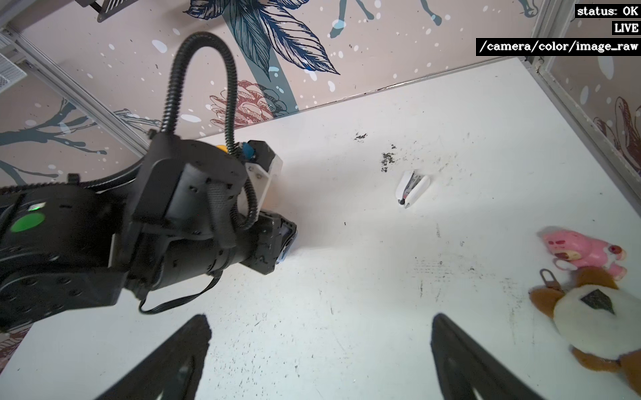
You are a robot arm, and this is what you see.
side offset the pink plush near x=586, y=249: Right 29.4 cm
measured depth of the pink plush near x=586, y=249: 24.5 cm
